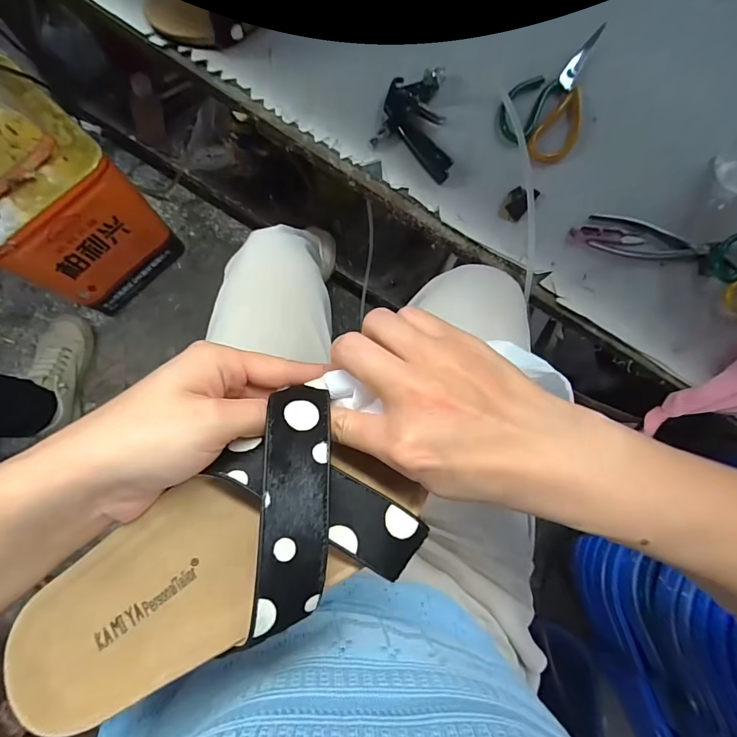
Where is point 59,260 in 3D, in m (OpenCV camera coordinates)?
(-0.509, -0.178, 0.679)

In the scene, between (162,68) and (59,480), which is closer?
(59,480)

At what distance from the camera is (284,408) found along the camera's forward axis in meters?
0.212

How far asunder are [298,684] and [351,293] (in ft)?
2.707

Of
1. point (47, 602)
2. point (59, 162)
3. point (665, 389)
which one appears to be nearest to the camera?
point (47, 602)

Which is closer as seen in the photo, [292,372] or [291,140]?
[292,372]

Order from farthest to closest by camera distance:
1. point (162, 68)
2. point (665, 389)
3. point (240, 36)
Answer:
point (162, 68), point (665, 389), point (240, 36)

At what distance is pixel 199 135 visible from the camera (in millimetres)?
887

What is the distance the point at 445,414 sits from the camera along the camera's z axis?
0.179 metres

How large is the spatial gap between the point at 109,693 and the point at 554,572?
89.9cm

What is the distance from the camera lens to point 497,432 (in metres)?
0.182

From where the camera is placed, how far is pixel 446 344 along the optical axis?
0.670 feet

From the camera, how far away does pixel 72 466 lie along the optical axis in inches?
6.82

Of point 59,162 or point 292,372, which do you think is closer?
point 292,372

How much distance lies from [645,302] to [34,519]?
640 millimetres

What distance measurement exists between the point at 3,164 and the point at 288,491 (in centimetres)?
67.1

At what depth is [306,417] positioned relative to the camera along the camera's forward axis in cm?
21.2

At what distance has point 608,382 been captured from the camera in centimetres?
76.0

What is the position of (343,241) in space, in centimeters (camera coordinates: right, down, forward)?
(-5.4, -26.9, 87.6)

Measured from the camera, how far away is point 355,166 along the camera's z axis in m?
0.498

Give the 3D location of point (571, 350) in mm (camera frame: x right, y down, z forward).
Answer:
(390, -34, 792)

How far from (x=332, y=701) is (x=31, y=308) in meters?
1.053

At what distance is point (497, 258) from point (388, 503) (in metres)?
0.391
